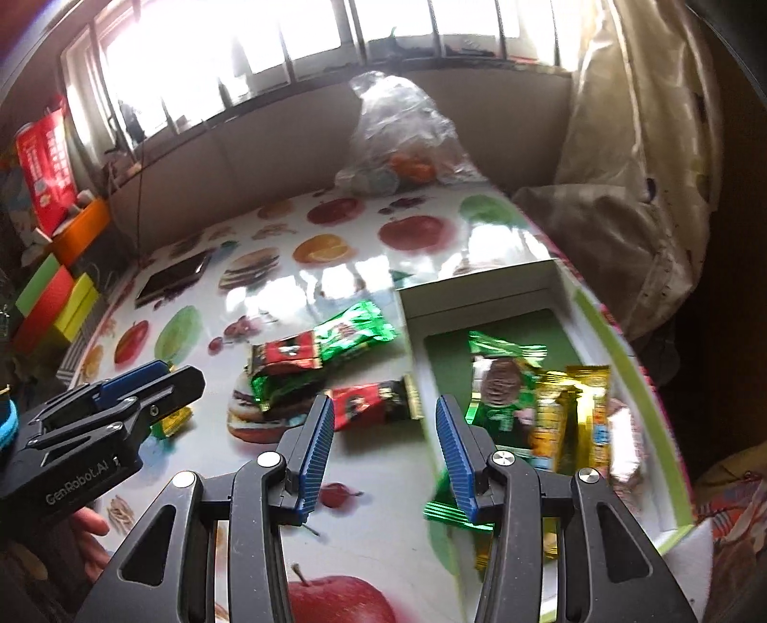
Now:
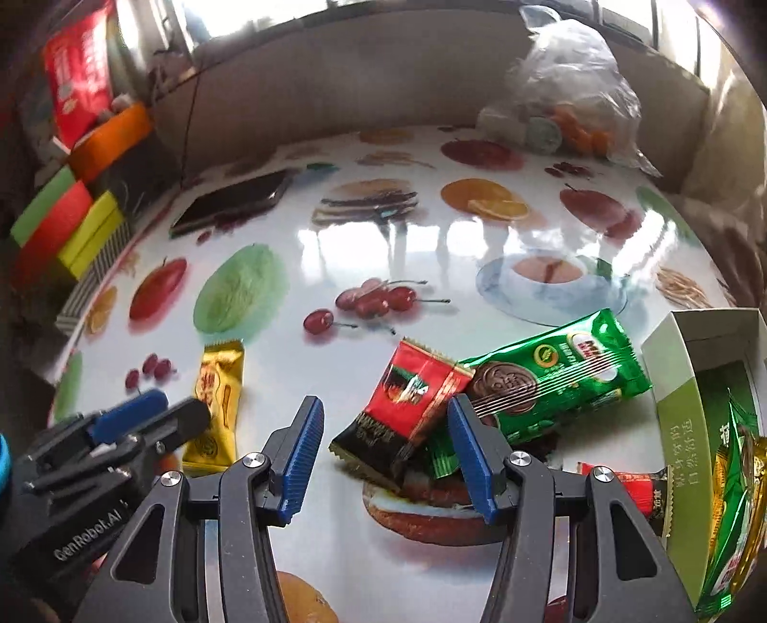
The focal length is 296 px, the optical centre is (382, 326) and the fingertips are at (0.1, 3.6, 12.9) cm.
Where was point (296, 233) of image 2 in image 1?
[209, 296]
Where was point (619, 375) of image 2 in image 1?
[363, 335]
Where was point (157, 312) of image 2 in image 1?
[133, 356]
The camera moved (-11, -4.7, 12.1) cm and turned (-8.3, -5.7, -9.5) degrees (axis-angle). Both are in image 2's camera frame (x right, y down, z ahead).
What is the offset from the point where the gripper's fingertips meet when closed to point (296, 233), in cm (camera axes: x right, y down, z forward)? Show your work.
In image 1: (209, 296)
Lens distortion: too large to triangulate
Depth ≈ 23.4 cm
Right of the camera ≈ -7.3 cm
Down from the camera ≈ -7.9 cm
Offset = (right, down, depth) - fingertips = (-7.3, -7.9, 23.4) - (0.1, 3.6, 12.9) = (-7.4, -11.5, 10.5) cm
Between the fingers? no
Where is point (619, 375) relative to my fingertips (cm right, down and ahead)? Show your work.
In image 1: (363, 335)
Lens distortion: too large to triangulate
Depth ≈ 11.1 cm
Right of the camera ≈ 11.8 cm
Down from the camera ≈ 2.5 cm
Offset = (right, down, depth) - fingertips = (11.8, 2.5, 11.1) - (0.1, 3.6, 12.9) = (11.7, -1.1, -1.8) cm
Between the fingers? no
